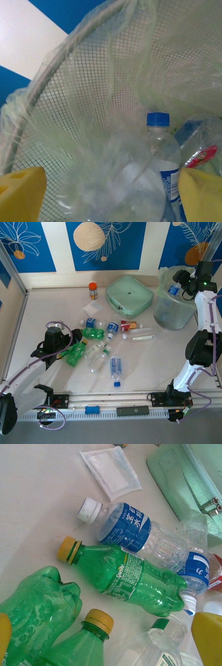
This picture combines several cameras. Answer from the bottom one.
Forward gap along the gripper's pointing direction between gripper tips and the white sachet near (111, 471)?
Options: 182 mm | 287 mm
287 mm
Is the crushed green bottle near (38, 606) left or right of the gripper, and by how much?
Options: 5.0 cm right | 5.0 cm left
5.0 cm left
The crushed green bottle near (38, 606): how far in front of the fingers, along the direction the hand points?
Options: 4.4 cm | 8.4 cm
4.4 cm
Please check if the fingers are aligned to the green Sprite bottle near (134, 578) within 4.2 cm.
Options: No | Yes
No
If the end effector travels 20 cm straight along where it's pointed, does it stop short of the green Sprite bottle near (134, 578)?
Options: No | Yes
No
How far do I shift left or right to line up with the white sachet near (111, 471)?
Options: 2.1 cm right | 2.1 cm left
2.1 cm right
